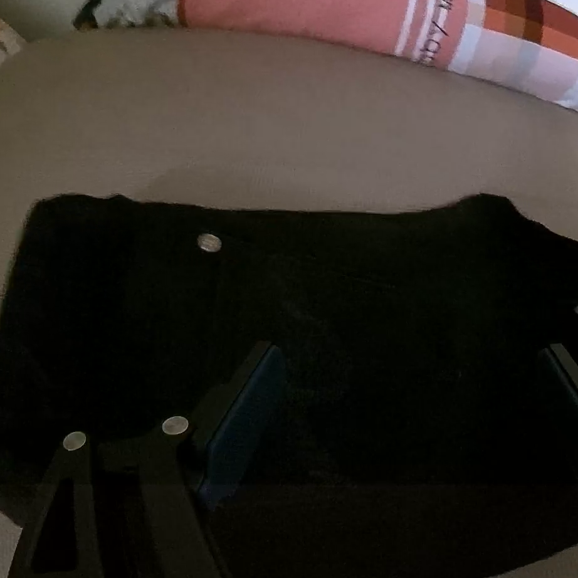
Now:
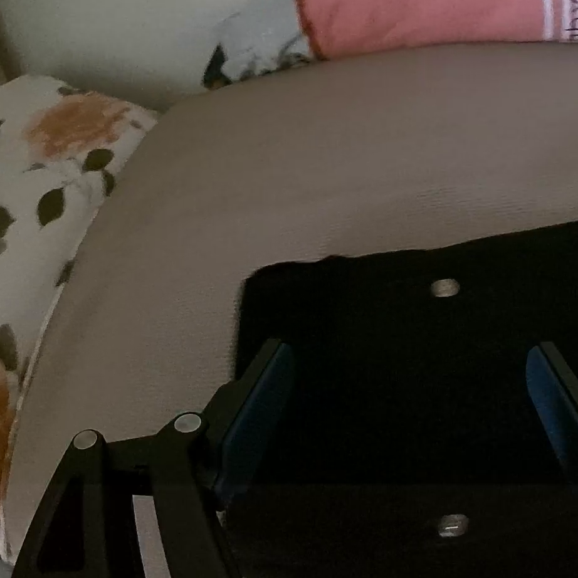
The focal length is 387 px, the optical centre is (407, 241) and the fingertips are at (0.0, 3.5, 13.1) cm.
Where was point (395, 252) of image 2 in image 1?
[179, 205]
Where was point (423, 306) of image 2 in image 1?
[189, 256]
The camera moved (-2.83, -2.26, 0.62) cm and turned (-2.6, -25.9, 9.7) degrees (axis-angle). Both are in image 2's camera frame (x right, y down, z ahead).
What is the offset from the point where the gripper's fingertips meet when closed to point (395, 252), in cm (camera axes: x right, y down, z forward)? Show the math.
In image 1: (179, 205)
Lens distortion: large, but it mostly cancels out here
With the camera's turn undone = (179, 205) rotated by (2.6, 25.9, -9.7) degrees = (371, 213)
Parallax in y = 213 - 252 = -39 px
Pixels from centre = 213 - 241 = -28 px
Depth = (focal length * move down - pixels from centre * move ahead) / parallax = (387 * (-2.26) - (-28) * 0.62) / (-39) = (-874.62 - (-17.36)) / (-39) = -857.26 / (-39) = 22.0 cm
Right of the camera = (x - centre x) * depth / focal length = (395 - 407) * 22.0 / 387 = -0.7 cm
Down from the camera = (y - centre y) * depth / focal length = (252 - 241) * 22.0 / 387 = 0.6 cm
Offset = (right, down, depth) - fingertips = (-0.7, 0.6, 22.0) - (0.0, 3.5, 13.1) = (-0.7, -2.9, 8.9) cm
Between the fingers? no
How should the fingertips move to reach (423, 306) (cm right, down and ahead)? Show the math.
In image 1: (189, 256)
Lens distortion: too large to triangulate
Depth: about 19.6 cm
Right of the camera = (x - centre x) * depth / focal length = (423 - 407) * 19.6 / 387 = 0.8 cm
Down from the camera = (y - centre y) * depth / focal length = (306 - 241) * 19.6 / 387 = 3.3 cm
Offset = (right, down, depth) - fingertips = (0.8, 3.3, 19.6) - (0.0, 3.5, 13.1) = (0.8, -0.2, 6.5) cm
Between the fingers? no
